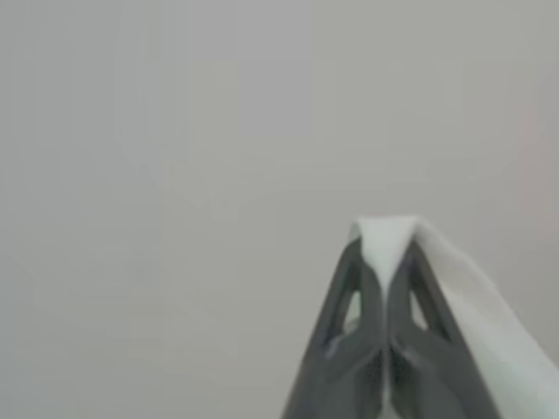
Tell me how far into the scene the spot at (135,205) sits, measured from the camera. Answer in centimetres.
About 39.4 cm.
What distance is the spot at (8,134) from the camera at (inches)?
About 14.7 in.
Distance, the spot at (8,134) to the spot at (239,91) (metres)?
About 0.138 m.
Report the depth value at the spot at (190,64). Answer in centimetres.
About 36.7 cm.
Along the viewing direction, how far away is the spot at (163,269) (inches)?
About 16.1 in.
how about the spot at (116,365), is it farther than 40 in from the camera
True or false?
False.
